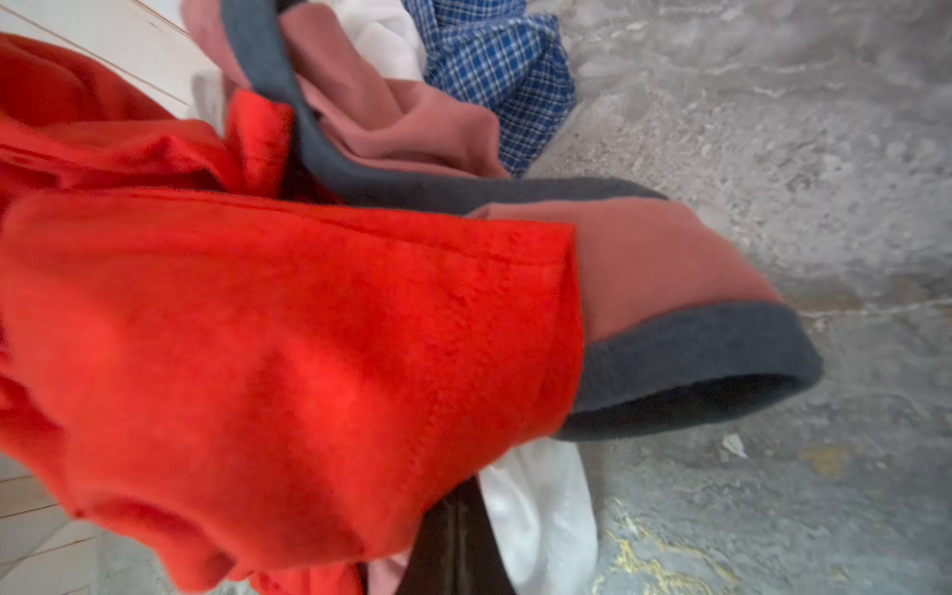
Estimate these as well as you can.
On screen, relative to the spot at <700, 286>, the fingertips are lower.
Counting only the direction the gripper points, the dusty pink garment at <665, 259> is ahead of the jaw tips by 0.009 metres.
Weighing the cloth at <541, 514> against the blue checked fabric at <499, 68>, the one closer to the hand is the cloth.
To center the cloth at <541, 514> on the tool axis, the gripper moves 0.035 metres to the right and 0.042 metres down.
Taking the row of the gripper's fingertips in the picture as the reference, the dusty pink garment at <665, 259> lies above it.
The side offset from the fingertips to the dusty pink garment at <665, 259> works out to 0.049 metres to the right.
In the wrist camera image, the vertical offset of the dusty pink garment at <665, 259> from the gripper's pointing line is 0.060 metres up.
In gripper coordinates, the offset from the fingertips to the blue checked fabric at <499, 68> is 0.022 metres to the right, 0.104 metres up and 0.108 metres forward.
